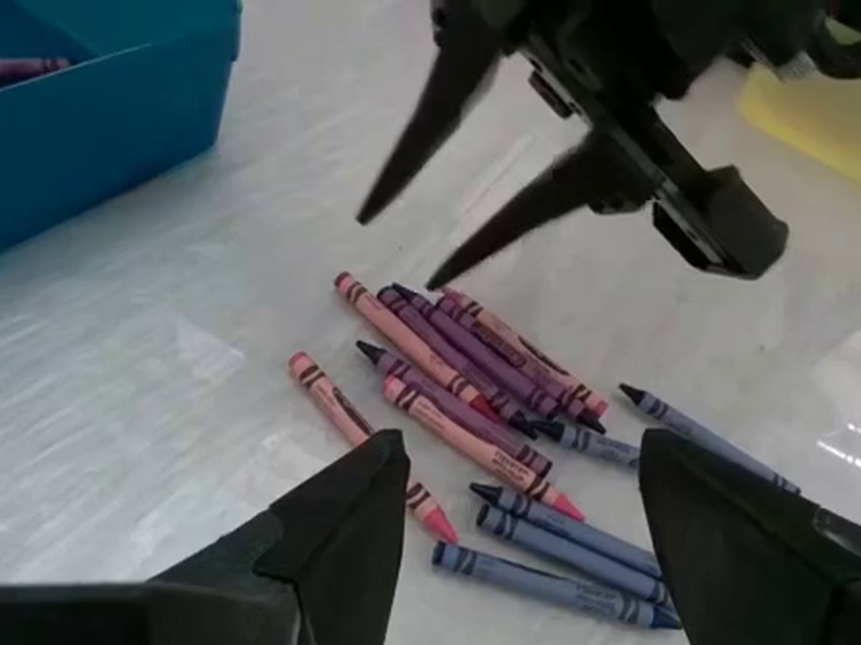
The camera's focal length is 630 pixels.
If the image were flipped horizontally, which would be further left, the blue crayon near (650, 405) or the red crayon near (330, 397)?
The blue crayon

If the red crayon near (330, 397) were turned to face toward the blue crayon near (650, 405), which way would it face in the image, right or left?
Right

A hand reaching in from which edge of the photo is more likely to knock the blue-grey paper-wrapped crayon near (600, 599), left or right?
Right

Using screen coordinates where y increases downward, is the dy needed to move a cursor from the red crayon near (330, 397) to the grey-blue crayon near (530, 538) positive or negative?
Positive

